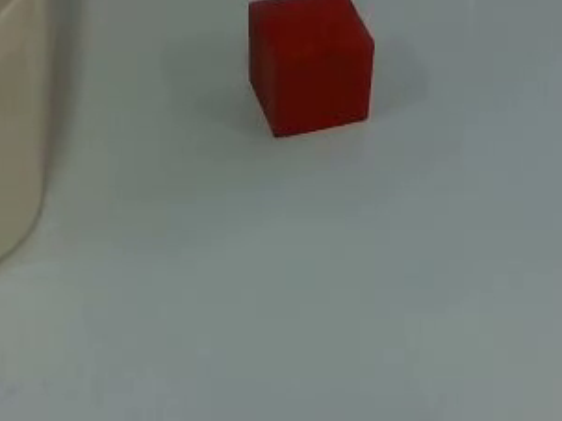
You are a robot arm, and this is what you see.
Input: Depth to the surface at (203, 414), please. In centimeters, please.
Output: 44.6 cm.
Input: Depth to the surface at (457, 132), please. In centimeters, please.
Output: 56.6 cm.
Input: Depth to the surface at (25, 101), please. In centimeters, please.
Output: 46.3 cm.
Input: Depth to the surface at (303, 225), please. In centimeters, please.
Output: 52.0 cm.
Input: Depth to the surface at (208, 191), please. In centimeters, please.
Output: 53.5 cm.
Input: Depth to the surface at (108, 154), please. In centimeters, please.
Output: 55.3 cm.
